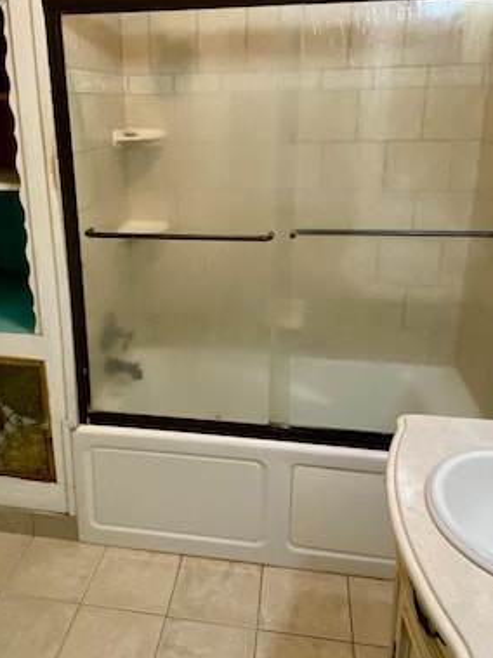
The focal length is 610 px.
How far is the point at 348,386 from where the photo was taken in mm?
2414

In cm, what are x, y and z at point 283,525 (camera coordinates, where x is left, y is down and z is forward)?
(-11, 65, 212)

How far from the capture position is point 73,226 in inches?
75.0

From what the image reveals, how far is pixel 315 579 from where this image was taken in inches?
83.4

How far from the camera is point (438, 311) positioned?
2.41 m

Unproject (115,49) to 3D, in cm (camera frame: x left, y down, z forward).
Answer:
(51, -108, 222)

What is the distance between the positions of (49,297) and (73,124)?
1.86ft

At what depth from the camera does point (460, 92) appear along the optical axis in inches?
87.1

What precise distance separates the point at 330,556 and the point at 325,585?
92mm

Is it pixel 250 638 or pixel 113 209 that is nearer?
pixel 250 638

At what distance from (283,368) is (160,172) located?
2.95 ft

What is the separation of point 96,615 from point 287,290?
1.29 m

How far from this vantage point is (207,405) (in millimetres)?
2264

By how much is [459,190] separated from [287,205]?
2.05ft

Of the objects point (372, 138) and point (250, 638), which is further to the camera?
point (372, 138)

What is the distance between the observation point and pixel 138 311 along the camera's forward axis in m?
2.38

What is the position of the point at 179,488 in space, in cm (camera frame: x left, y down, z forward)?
(24, 54, 212)

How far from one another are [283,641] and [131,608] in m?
0.48

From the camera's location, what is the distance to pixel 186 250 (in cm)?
234

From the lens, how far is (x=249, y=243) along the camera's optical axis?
227 cm

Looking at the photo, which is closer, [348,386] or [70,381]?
[70,381]
